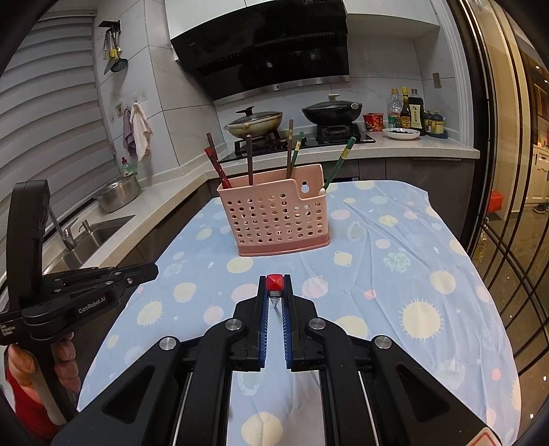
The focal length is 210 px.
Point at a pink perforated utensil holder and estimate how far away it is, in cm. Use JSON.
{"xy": [275, 215], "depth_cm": 37.4}
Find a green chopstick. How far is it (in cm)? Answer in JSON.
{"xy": [353, 140], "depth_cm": 28.5}
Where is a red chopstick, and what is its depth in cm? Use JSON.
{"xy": [208, 151], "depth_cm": 38.0}
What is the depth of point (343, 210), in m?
0.50
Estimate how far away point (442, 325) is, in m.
0.20
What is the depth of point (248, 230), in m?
0.40
